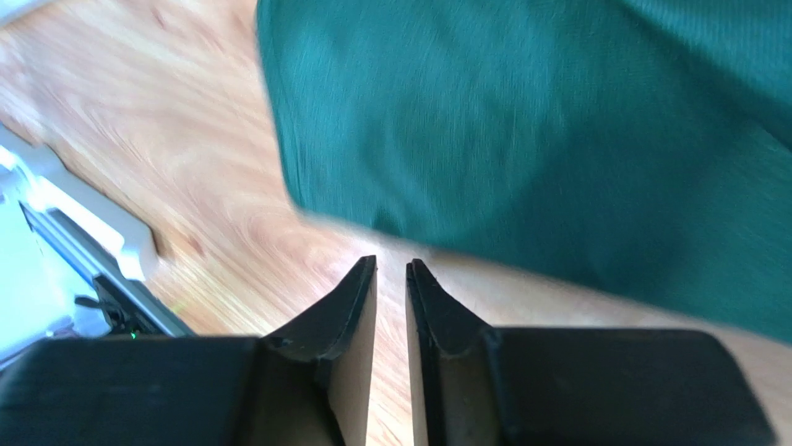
Q: From the wrist camera view, how far is the napkin at (557, 139) from the fingertips, in metres?
A: 0.074 metres
